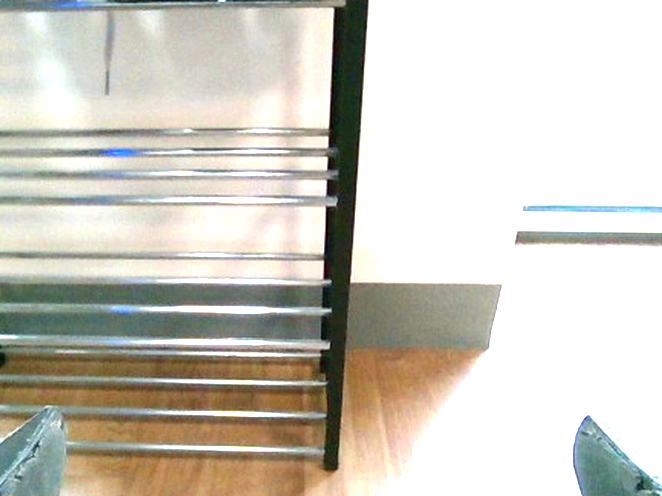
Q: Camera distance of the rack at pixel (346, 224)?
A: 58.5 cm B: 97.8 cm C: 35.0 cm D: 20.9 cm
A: A
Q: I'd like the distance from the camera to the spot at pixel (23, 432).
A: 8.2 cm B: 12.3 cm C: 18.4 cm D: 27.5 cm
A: A
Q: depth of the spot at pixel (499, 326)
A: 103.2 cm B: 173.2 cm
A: A
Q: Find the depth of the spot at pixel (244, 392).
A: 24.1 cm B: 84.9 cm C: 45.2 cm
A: B
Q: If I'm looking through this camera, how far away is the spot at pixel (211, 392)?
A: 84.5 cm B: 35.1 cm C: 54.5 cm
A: A
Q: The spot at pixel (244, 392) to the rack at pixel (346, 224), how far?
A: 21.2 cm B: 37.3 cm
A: B
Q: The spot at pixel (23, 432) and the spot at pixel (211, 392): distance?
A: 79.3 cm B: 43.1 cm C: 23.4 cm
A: A
